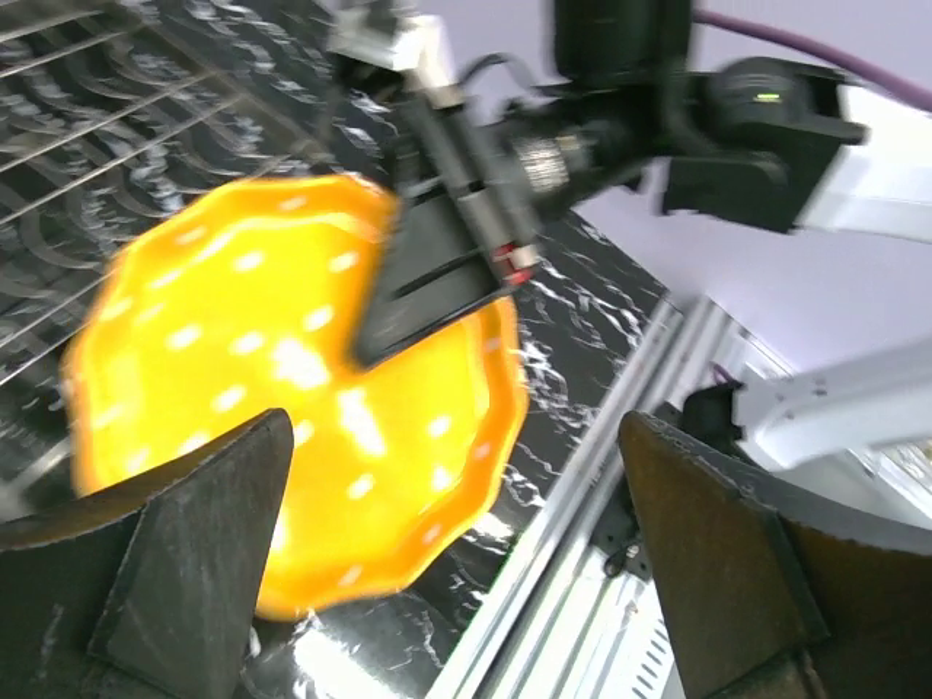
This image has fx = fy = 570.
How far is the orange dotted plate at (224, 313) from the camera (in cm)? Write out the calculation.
True size ~ 19.4 cm
Edge pixels: (114, 262), (482, 511)
Apparent size = sqrt((482 - 114)**2 + (511 - 262)**2) = 444 px
Depth = focal length * true size / apparent size = 570 * 19.4 / 444 = 24.9 cm
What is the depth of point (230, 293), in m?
0.259
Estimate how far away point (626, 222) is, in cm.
75.4
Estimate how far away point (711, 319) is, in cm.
75.9
